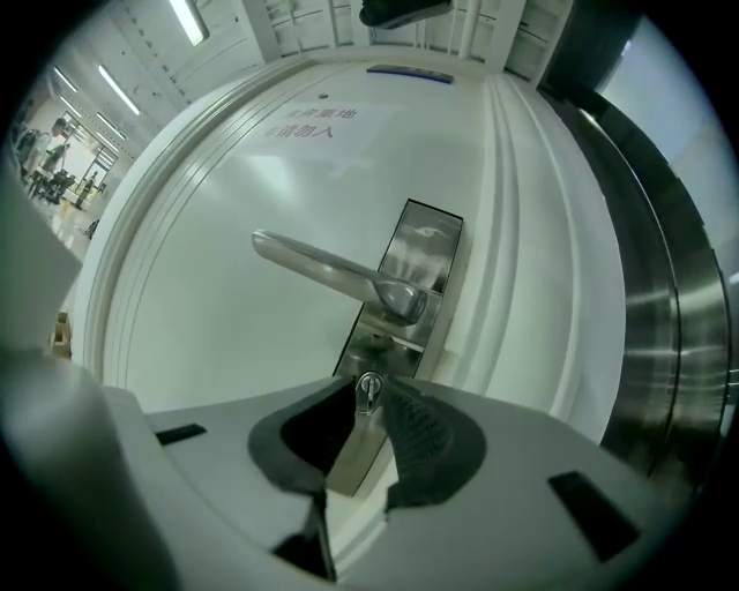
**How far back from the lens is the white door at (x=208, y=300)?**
The white door at (x=208, y=300) sits about 18.2 cm away.

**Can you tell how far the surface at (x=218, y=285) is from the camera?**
About 18.6 cm from the camera.

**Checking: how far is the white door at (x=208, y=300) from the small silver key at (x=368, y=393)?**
Best guess: 23.1 cm.

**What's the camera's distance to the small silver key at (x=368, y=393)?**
I'd say 14.4 cm.

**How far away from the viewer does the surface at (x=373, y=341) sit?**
Roughly 15.1 cm from the viewpoint.

